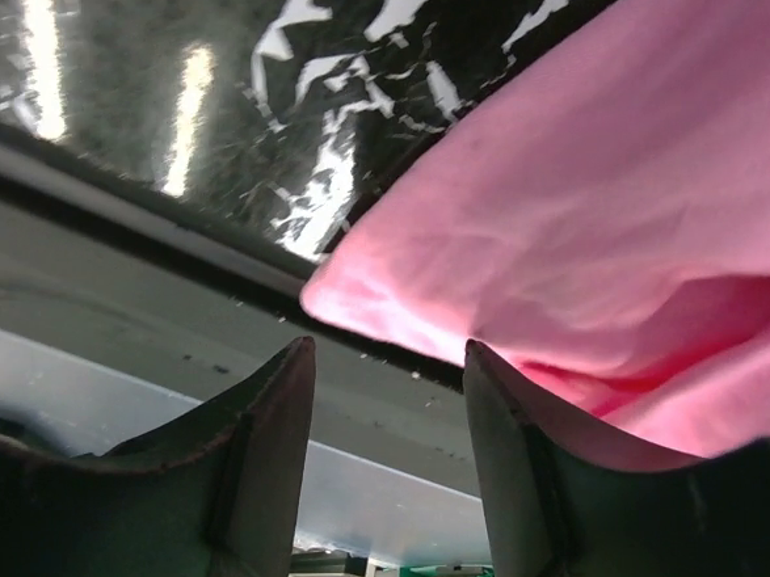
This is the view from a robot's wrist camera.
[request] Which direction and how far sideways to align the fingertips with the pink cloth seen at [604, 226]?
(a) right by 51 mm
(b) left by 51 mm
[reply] (a)
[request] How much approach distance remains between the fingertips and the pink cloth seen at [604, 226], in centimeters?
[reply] 0.5 cm
